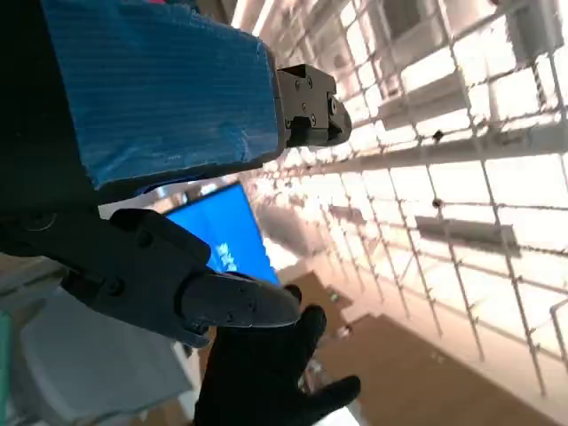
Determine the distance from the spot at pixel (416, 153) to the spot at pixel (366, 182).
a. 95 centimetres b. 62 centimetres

a.

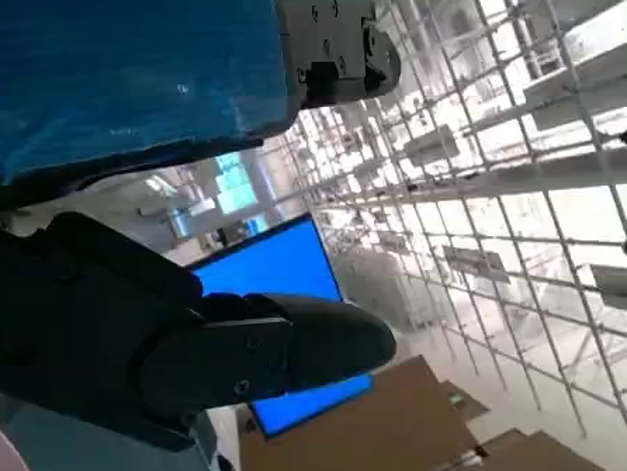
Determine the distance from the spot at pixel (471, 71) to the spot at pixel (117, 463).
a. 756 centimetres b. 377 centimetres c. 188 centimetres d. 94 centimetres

b.

